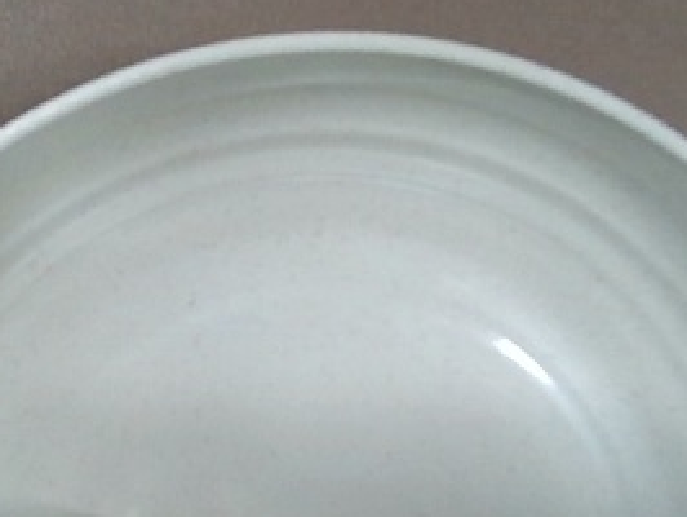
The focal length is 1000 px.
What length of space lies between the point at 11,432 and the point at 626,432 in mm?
111

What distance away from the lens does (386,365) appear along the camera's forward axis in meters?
0.180

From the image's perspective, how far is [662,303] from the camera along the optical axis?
7.04 inches

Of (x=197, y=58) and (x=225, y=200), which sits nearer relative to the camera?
(x=197, y=58)

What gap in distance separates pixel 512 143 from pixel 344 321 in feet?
0.137

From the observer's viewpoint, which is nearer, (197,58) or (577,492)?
(197,58)

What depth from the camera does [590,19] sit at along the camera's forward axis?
0.186m

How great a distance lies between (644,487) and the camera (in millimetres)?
186

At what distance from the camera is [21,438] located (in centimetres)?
17.3

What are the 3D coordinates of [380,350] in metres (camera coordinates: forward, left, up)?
(0.180, -0.007, -0.017)

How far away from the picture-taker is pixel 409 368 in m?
0.181

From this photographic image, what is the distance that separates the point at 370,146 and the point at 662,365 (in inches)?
2.58

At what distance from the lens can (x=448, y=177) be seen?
6.85 inches

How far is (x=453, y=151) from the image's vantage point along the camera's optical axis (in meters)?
0.171

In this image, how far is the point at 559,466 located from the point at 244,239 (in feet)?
0.234

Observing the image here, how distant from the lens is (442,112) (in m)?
0.166

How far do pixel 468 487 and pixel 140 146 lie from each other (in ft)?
0.278

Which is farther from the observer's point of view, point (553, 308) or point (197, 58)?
point (553, 308)

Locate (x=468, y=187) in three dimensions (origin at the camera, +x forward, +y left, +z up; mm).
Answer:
(175, -21, 12)

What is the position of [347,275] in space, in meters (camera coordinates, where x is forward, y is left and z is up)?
(0.178, 0.000, -0.003)

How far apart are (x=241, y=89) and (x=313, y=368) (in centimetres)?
5.1
